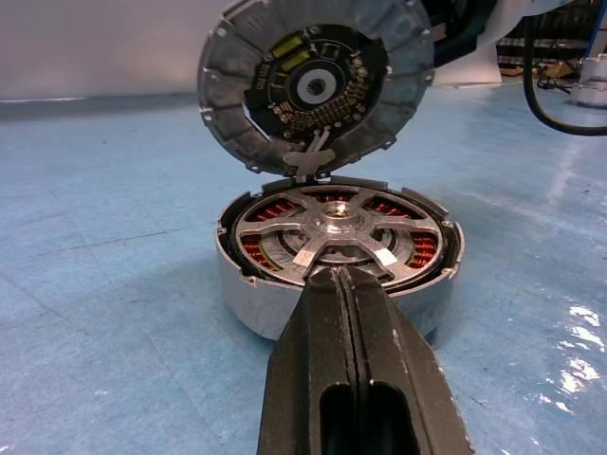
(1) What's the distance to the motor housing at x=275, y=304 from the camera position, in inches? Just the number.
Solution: 4.3
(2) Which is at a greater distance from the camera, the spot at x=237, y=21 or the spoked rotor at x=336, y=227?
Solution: spoked rotor at x=336, y=227
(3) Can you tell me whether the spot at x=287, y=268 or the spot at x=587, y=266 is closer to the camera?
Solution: spot at x=287, y=268
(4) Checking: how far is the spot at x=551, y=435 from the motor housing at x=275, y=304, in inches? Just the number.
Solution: 3.4
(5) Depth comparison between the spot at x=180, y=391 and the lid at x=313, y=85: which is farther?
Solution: lid at x=313, y=85
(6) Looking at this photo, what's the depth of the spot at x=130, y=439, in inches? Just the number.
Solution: 3.8
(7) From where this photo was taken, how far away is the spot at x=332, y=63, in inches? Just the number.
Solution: 4.9
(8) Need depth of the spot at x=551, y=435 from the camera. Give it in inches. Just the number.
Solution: 4.1
